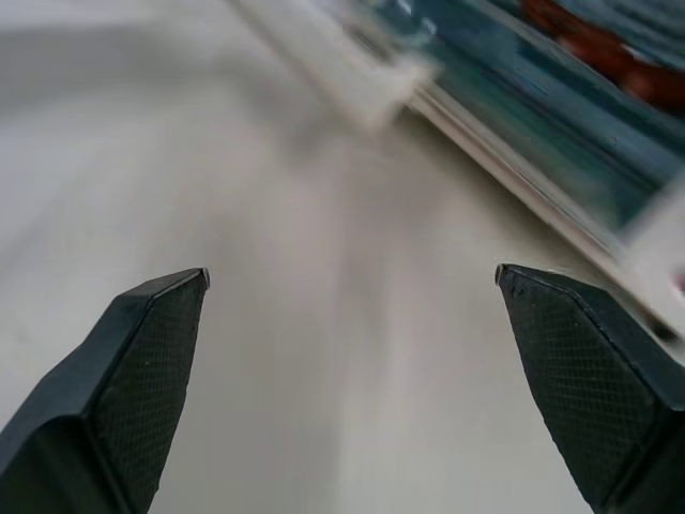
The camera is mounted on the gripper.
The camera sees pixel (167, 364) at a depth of 0.077 m.
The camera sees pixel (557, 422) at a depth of 0.076 m.
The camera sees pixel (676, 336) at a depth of 0.205 m.
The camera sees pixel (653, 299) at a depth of 0.203 m.
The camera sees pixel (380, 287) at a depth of 0.204 m.
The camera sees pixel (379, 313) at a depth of 0.193 m.
